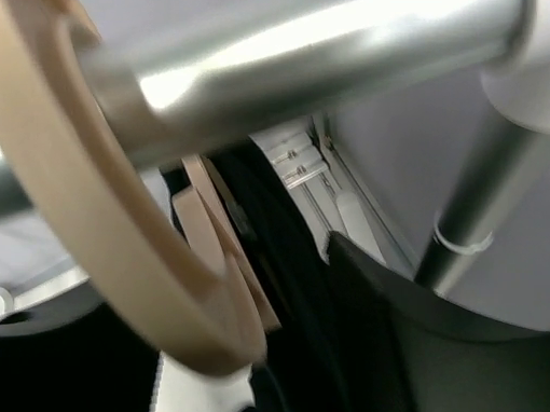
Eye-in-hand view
Query: If you stretched a string from the rail at (317, 33) straight to point (286, 150), how long would it be?
Result: Looks like 57.8 centimeters.
Query: depth from camera for the rail at (317, 33)
Result: Maybe 6.1 centimeters.
Query: Of point (298, 136) and point (390, 402), which has the smaller depth?
Result: Point (390, 402) is nearer the lens.
Query: Can you tell me which is farther away, point (411, 202) or point (197, 39)?
Result: Point (411, 202) lies farther out.
Query: How far does the camera sit from point (404, 296)?
Result: 9.1 centimeters from the camera.
Query: Work out how far point (363, 153) is from the camera's viewpoint.
Result: Maybe 55.6 centimeters.
